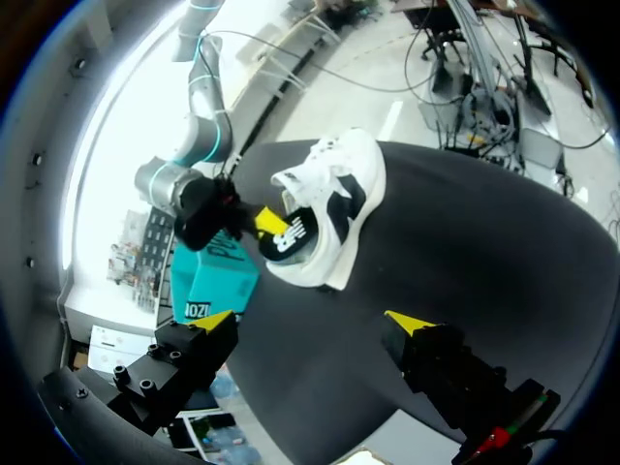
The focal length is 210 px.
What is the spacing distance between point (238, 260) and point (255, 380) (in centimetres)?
31.6

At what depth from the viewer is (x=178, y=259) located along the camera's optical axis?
2.335 feet

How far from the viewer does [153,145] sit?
197.1 cm

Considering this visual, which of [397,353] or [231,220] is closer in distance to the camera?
[397,353]

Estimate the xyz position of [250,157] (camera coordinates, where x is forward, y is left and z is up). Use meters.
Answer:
(0.777, 0.250, 0.332)

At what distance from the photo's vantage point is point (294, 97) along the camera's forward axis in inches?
97.11

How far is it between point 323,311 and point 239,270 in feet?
0.732

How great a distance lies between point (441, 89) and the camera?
0.649m

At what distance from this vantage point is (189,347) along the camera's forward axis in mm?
57

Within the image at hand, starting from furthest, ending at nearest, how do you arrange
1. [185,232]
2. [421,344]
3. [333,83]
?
1. [333,83]
2. [185,232]
3. [421,344]

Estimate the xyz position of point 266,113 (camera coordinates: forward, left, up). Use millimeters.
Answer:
(2804, 704, 1986)

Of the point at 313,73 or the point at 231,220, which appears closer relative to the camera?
the point at 231,220

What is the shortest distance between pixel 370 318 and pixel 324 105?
2269 mm

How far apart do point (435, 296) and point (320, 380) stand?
0.780 ft

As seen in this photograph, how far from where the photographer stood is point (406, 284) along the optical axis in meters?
0.252

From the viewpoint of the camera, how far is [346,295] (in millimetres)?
314

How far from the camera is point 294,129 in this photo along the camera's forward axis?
2160mm

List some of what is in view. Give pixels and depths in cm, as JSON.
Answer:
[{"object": "dark insole", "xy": [291, 237], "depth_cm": 26.7}, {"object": "sneaker", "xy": [334, 209], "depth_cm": 26.6}]
